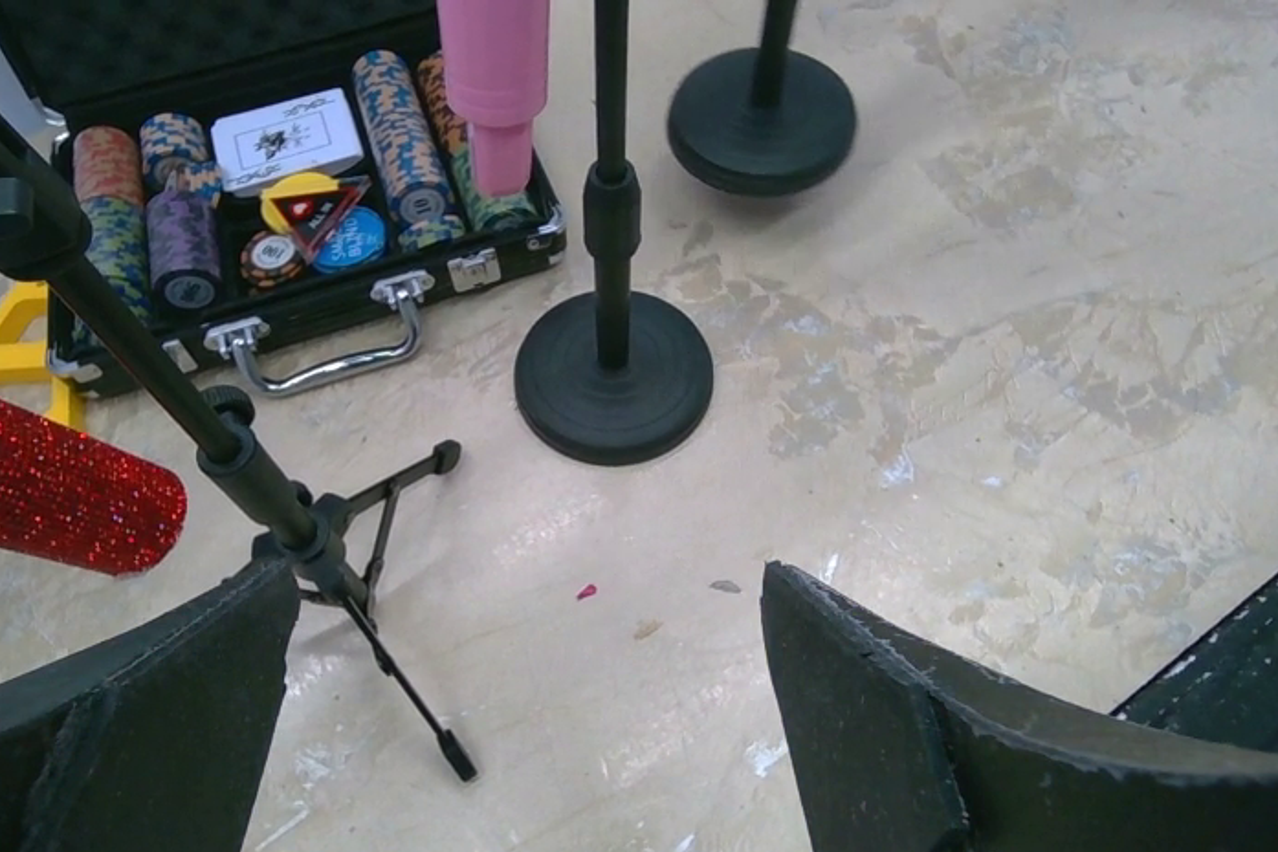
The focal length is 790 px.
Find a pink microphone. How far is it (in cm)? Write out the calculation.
Pixel: (512, 92)
Edge pixels: (448, 98), (545, 98)
Span in pixels = 545 − 448 = 97 px
Actual span ≈ 3.0 cm
Distance = focal length × actual span / span in pixels = 790 × 3.0 / 97 = 24.4 cm
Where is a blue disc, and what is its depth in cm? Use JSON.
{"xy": [356, 242], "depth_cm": 48.1}
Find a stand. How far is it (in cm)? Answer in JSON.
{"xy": [761, 118], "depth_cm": 45.4}
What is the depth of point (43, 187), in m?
0.149
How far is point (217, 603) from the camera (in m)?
0.115
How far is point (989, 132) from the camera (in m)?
0.522
